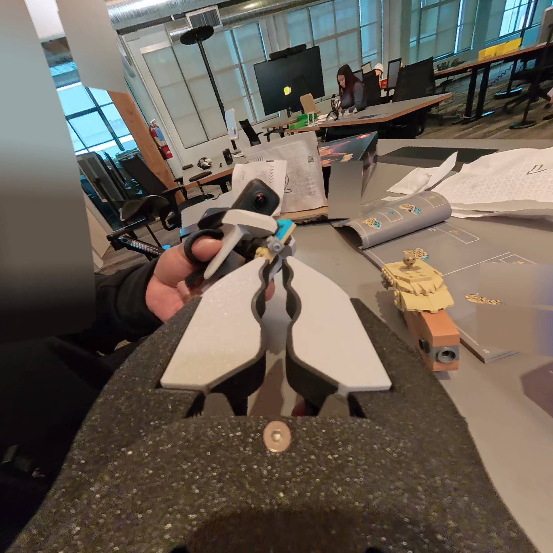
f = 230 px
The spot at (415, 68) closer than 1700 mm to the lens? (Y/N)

N.

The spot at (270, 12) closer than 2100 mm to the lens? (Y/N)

N.

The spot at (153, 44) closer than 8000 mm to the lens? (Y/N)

Y.

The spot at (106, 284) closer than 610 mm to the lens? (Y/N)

Y.

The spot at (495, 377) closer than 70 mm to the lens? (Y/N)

N.

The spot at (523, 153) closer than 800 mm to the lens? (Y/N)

Y.

